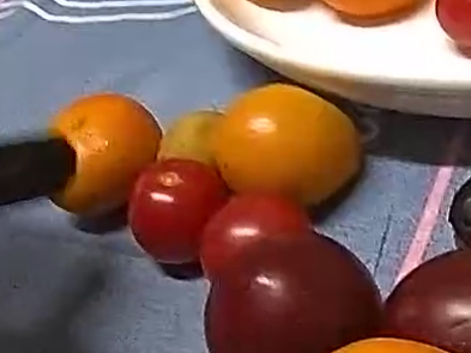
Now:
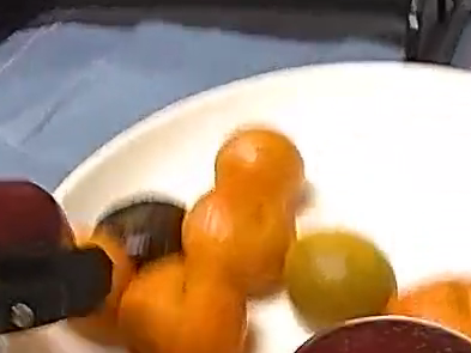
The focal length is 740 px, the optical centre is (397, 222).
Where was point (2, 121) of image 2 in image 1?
out of view
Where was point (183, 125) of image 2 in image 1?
out of view
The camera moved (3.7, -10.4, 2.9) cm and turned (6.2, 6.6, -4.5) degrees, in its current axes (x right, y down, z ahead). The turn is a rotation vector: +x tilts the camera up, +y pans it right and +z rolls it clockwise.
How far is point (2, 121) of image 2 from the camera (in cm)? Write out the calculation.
In image 1: out of view, so can't triangulate
Depth: about 39.2 cm
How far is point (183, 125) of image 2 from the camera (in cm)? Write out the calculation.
In image 1: out of view, so can't triangulate
Depth: about 32.6 cm
